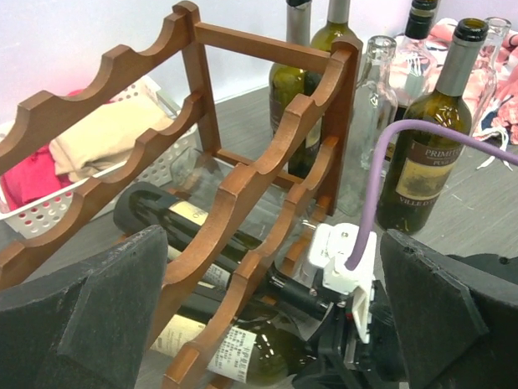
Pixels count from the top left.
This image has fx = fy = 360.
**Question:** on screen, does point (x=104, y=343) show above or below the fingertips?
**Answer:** Below.

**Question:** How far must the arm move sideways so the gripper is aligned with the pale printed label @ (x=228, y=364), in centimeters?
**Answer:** 4 centimeters to the left.

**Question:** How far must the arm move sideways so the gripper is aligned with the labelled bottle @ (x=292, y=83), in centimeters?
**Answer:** 2 centimeters to the right.

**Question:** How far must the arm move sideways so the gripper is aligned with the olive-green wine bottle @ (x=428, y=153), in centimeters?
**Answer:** 17 centimeters to the right.

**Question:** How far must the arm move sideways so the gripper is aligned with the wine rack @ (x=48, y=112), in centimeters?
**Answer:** 20 centimeters to the left.

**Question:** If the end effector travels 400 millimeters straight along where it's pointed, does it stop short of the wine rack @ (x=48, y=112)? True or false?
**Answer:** false

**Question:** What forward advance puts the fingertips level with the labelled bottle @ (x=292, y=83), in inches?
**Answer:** About 12 inches.

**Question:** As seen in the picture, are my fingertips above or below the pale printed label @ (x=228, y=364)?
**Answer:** Above.

